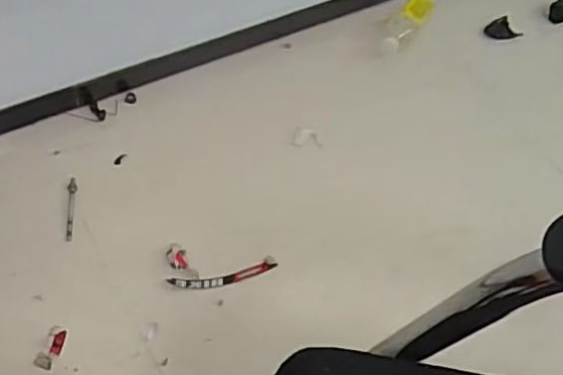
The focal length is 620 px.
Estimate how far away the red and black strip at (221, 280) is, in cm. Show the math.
Edge pixels: (169, 284), (278, 264)
True size ≈ 17.0 cm
Size in the image = √((278 - 169)² + (284 - 264)²) = 111 px
Depth = focal length · true size / size in the image = 620 · 17.0 / 111 = 95.0 cm
